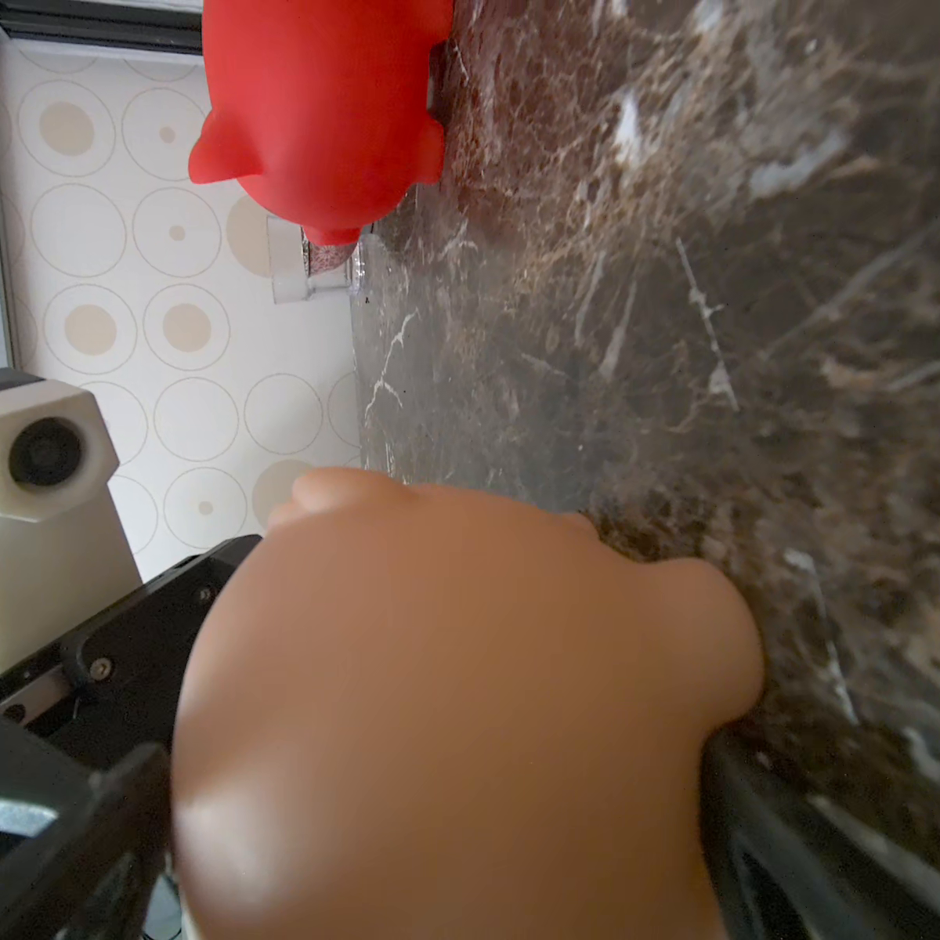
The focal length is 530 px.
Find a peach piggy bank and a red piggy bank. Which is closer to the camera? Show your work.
Peach piggy bank: at (523, 710), depth ≈ 8.2 cm
Red piggy bank: at (319, 128), depth ≈ 21.8 cm
Compare the depths: 8.2 < 21.8
Closer: peach piggy bank
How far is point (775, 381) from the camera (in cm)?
8.5
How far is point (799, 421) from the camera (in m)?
0.082
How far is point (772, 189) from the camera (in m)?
0.083
